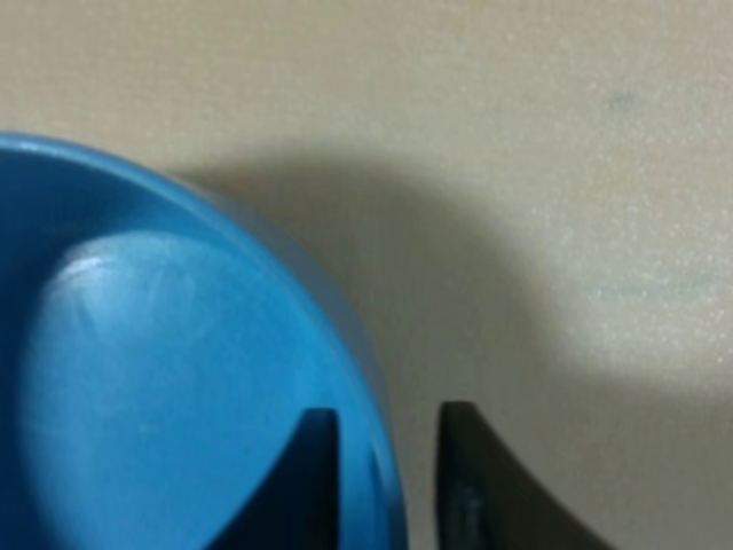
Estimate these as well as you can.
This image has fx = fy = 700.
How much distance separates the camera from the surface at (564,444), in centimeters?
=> 14.5 centimeters
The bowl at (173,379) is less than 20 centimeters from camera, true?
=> Yes
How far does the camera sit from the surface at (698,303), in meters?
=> 0.141 meters
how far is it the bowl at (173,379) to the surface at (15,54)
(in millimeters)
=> 74 millimeters
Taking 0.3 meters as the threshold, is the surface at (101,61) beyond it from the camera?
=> No
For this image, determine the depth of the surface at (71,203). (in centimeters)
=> 12.9 centimeters
